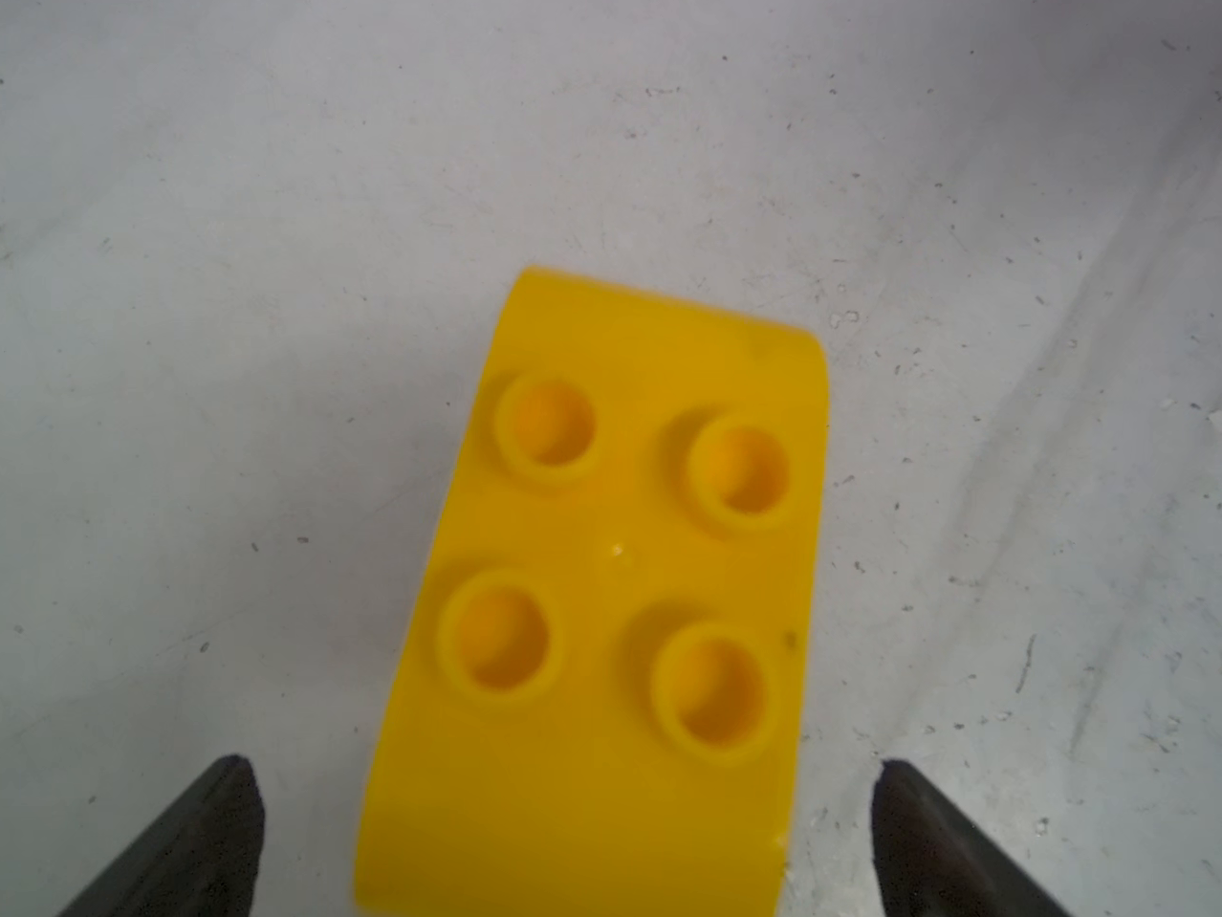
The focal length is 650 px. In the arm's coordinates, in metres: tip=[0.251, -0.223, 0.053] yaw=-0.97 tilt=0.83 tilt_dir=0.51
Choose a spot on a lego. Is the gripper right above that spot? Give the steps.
Lego: at (627, 409)
Going straight down, the gripper lands at: (556, 764)
Error right in the picture ≈ 0.002 m
Error up in the picture ≈ 0.040 m
Picture right, in the arm's axes = (cos(yaw), sin(yaw)) = (cos(-0.97), sin(-0.97)) = (0.565, -0.825)
Picture up, in the arm's axes = (-sin(yaw), cos(yaw)) = (0.825, 0.565)
Move = error right × picture right + error up × picture up = 0.002 × (0.565, -0.825) + 0.040 × (0.825, 0.565) = (0.034, 0.021) m
New position = tip + move = (0.251, -0.223) + (0.034, 0.021) = (0.285, -0.202) m
Length of the move = √(0.034² + 0.021²) = 0.040 m
Lined up (within 0.02 m)? 0.040 ≥ 0.02, so no
